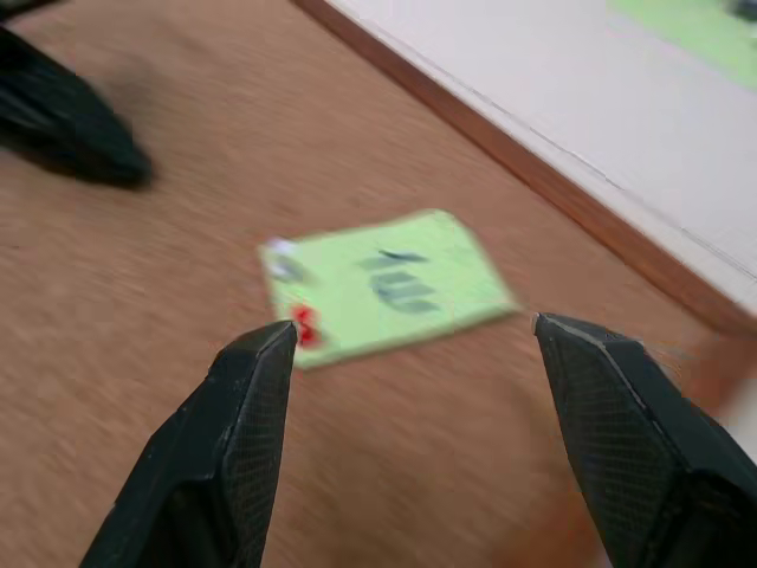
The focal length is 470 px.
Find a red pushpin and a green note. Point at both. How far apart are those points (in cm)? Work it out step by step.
Red pushpin: pixel (303, 314), depth ≈ 15.6 cm
Green note: pixel (411, 278), depth ≈ 16.9 cm
Offset in the image plane ≈ 3.9 cm
Depth offset = 16.9 - 15.6 = 1.3 cm
Total distance = √(offset in the image plane² + depth offset²) = √(3.9² + 1.3²) = 4.1 cm
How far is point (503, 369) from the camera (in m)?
0.15
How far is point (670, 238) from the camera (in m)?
0.22
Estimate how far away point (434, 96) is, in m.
0.24
